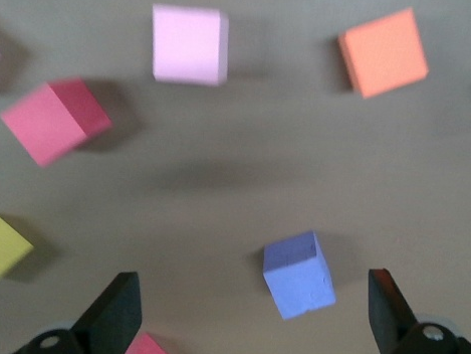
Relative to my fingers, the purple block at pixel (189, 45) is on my left.
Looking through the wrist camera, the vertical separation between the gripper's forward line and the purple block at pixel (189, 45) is 115mm up.
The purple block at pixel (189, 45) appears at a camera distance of 343mm.
